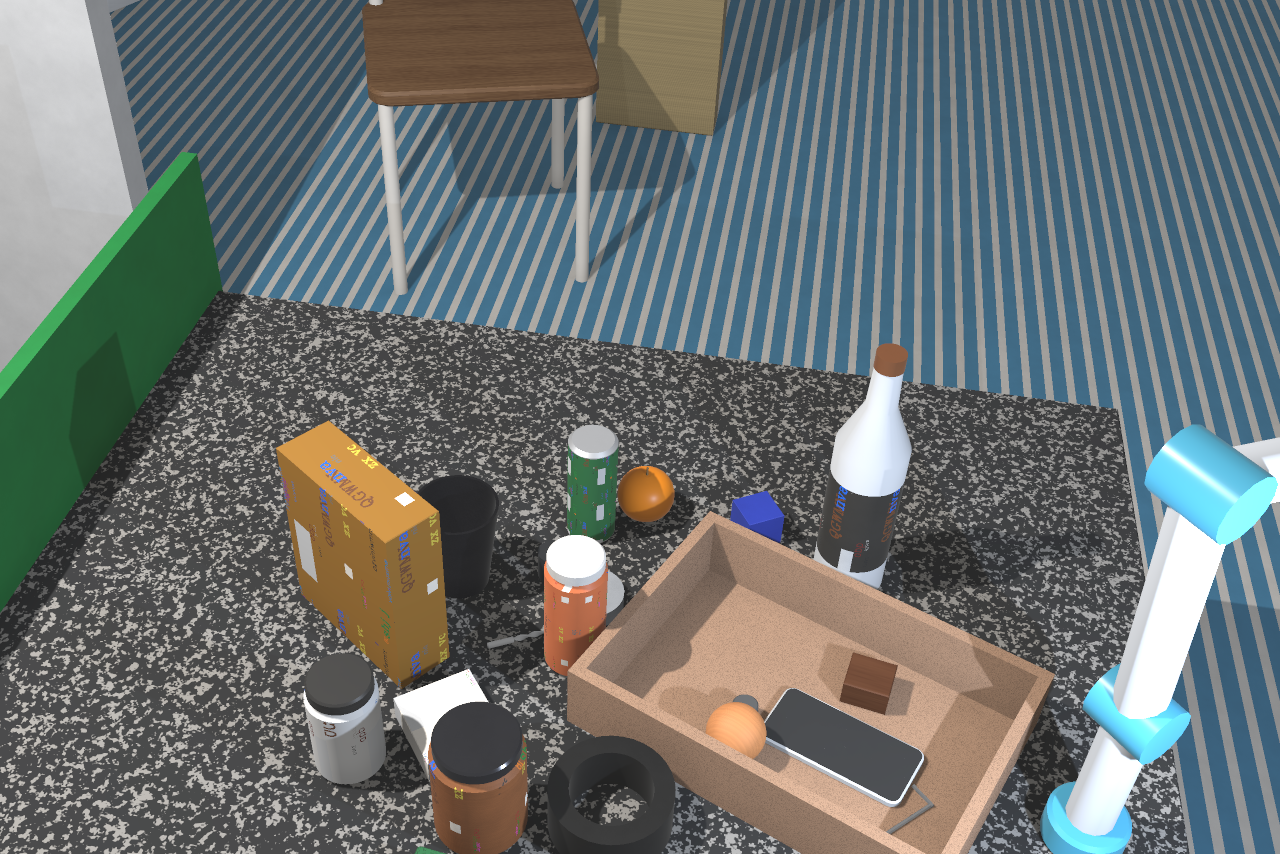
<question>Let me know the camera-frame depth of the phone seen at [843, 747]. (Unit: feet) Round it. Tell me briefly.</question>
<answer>About 4 ft.</answer>
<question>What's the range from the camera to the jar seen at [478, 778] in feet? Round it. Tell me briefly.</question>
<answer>Roughly 4 ft.</answer>
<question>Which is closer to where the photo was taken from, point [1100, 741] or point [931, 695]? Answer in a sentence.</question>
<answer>Point [1100, 741] is closer.</answer>
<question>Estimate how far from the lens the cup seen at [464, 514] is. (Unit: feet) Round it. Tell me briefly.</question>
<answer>Maybe 5 ft.</answer>
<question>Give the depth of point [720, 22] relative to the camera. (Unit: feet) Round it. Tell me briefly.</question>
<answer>Approximately 11 ft.</answer>
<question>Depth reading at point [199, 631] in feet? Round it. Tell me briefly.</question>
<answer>5 ft.</answer>
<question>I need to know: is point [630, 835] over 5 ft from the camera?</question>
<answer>Nope</answer>
